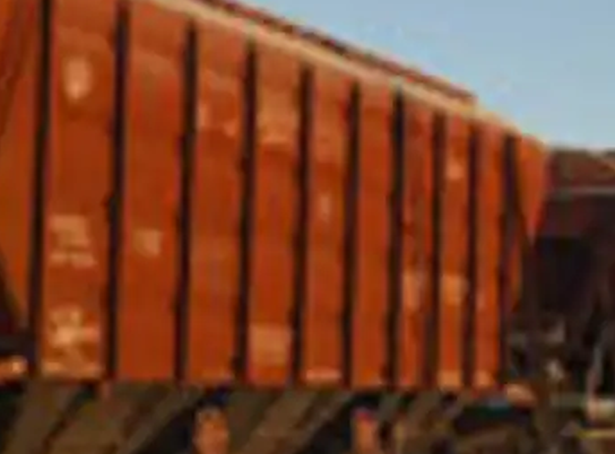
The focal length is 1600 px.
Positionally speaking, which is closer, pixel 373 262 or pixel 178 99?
pixel 178 99

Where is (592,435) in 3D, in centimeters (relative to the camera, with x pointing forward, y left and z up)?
(2055, -361, -264)

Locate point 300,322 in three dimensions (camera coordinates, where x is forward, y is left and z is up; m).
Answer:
(13.79, 0.06, -0.82)

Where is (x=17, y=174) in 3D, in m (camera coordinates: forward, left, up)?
(10.75, 1.96, 0.36)

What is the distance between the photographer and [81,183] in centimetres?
1136

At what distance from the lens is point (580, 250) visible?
21.7m

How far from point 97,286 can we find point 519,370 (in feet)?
29.0

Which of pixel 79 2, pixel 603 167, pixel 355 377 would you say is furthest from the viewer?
pixel 603 167

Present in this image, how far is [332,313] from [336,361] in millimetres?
439

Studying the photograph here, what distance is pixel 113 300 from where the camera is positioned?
38.0 ft

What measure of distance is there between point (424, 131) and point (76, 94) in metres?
5.42

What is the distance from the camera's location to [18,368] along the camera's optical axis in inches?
420

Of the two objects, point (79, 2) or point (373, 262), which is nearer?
point (79, 2)

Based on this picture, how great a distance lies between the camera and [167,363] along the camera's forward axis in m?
12.2

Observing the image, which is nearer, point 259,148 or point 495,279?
point 259,148

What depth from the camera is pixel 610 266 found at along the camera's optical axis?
21.4 metres

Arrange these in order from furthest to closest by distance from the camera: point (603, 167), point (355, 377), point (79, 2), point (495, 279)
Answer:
1. point (603, 167)
2. point (495, 279)
3. point (355, 377)
4. point (79, 2)

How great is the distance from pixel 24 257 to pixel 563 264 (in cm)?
1228

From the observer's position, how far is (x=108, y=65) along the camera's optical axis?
1165cm

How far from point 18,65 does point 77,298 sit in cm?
171

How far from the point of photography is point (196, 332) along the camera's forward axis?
12515 millimetres

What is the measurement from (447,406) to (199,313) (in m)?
5.06

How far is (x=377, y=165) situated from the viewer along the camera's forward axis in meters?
15.1
